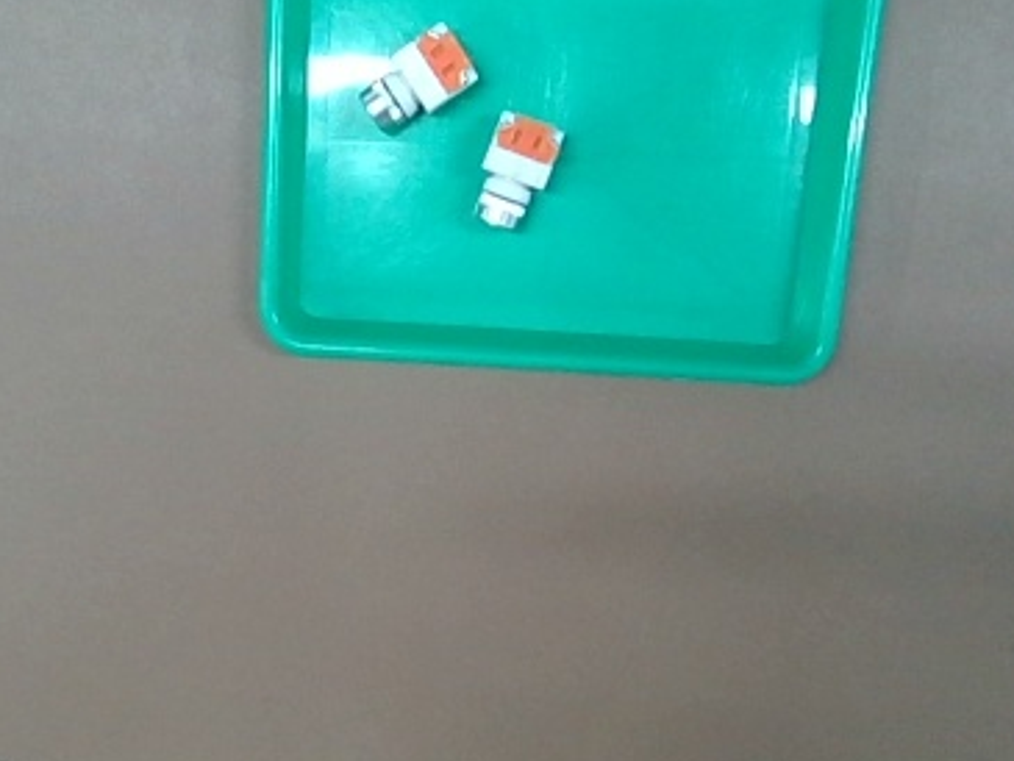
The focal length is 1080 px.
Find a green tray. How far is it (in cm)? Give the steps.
Location: (573, 340)
Opposite edges: (263, 129), (863, 155)
Size in pixels = √((863 - 263)² + (155 - 129)²) = 601 px
True size ≈ 34.0 cm
Depth = focal length · true size / size in pixels = 1080 · 34.0 / 601 = 61.1 cm
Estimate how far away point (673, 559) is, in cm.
68.6
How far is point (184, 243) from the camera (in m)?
0.656
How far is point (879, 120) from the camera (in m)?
0.620
